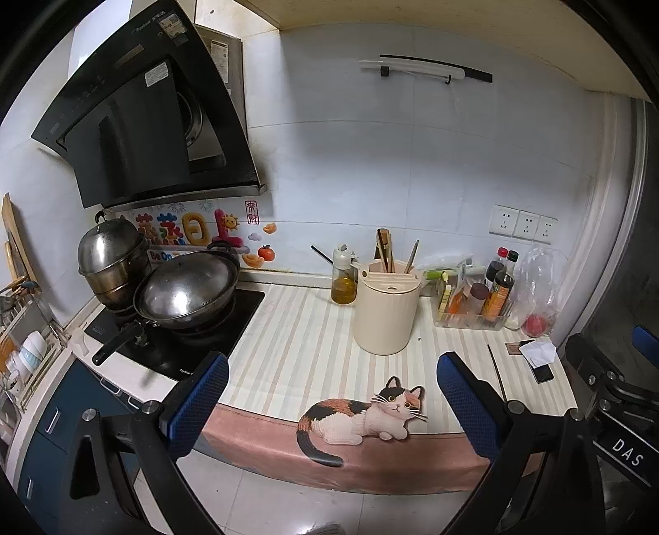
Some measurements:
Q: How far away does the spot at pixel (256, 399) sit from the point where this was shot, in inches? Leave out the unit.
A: 19.8
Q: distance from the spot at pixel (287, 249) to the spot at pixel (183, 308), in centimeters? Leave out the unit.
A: 36.6
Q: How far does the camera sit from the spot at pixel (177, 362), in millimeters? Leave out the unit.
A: 554
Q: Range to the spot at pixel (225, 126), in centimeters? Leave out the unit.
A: 42.2
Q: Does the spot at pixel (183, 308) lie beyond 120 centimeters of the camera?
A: No.
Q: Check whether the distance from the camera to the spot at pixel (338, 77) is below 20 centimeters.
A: No.
